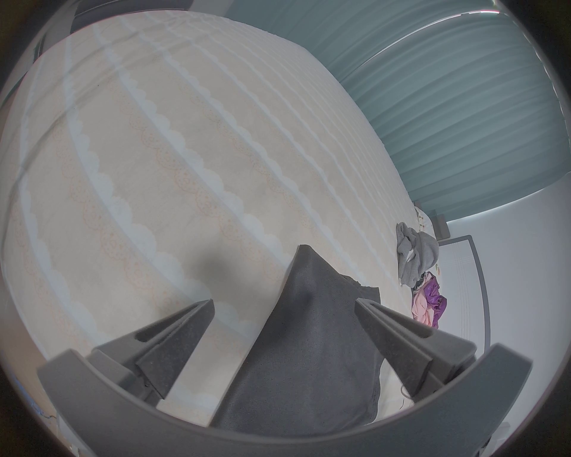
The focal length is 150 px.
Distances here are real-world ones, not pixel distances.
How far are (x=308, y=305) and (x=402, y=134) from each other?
1540mm

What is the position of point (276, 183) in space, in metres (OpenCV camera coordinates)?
(-0.010, -0.053, 0.178)

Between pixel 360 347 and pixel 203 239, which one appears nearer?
pixel 203 239

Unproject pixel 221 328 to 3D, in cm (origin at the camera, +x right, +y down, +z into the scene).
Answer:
(-5.1, 7.9, 10.4)

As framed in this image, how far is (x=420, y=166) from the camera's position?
105.2cm

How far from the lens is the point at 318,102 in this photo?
0.351m

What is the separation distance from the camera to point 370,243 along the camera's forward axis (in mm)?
295

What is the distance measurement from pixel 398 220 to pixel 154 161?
0.689m

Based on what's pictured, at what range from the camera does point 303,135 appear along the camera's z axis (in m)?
0.244

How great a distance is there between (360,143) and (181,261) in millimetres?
597

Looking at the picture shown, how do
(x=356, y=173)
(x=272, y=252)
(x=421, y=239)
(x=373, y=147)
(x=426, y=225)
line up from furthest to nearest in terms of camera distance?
(x=426, y=225)
(x=373, y=147)
(x=421, y=239)
(x=356, y=173)
(x=272, y=252)

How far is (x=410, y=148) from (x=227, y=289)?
1.621 meters

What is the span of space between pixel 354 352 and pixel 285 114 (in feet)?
1.252

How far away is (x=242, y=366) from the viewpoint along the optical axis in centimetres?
9.7

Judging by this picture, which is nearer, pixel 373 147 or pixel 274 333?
pixel 274 333

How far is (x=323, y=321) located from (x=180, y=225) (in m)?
0.164

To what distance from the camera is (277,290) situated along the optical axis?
14.4 centimetres

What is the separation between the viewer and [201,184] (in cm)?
12.4

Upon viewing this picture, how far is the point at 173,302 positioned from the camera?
0.090 meters

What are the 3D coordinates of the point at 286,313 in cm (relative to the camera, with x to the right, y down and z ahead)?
(0.1, 7.7, 13.1)

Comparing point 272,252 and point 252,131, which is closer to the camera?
point 272,252

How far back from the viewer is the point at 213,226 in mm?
123

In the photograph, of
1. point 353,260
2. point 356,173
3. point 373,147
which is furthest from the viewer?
point 373,147
